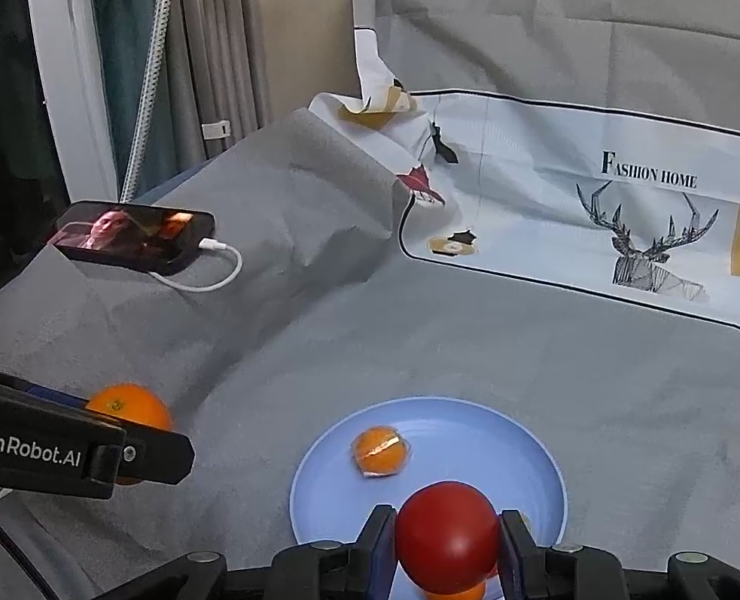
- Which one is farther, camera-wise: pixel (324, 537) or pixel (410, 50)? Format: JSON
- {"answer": "pixel (410, 50)"}
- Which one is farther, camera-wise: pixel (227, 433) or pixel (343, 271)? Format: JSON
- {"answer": "pixel (343, 271)"}
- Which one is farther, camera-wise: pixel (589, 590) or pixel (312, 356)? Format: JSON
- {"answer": "pixel (312, 356)"}
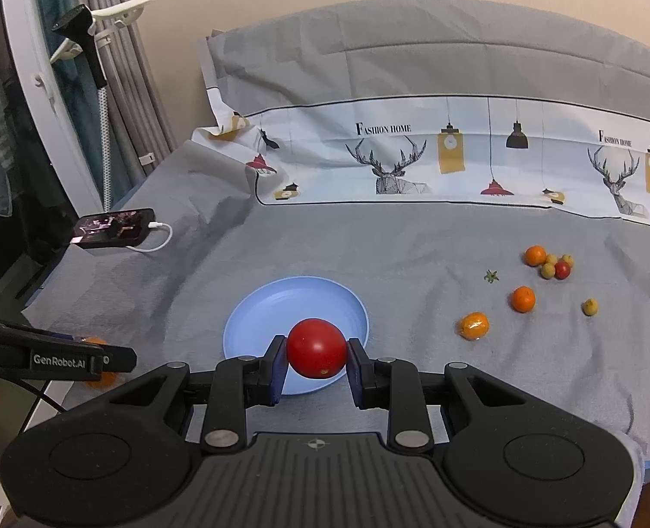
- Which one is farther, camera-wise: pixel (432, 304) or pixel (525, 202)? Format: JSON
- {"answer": "pixel (525, 202)"}
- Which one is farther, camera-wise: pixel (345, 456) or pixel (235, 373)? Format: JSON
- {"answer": "pixel (235, 373)"}
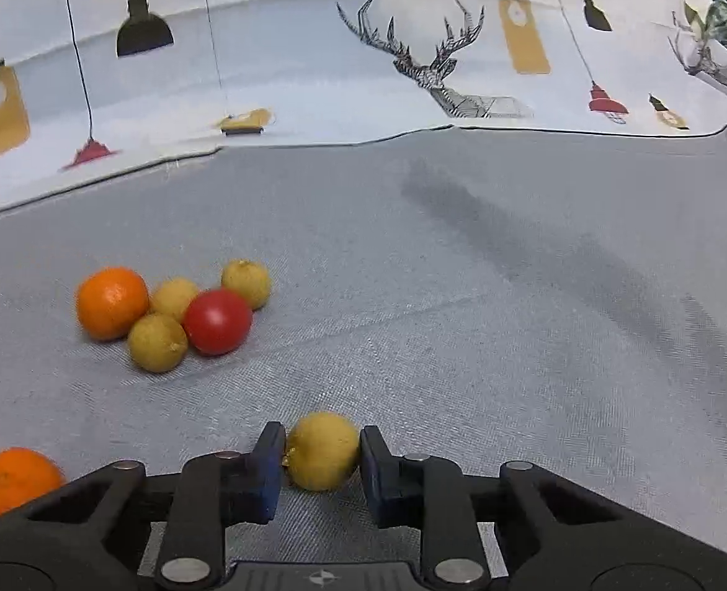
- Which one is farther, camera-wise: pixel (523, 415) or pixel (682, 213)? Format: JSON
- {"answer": "pixel (682, 213)"}
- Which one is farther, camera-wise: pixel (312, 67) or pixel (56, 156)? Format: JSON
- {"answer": "pixel (312, 67)"}
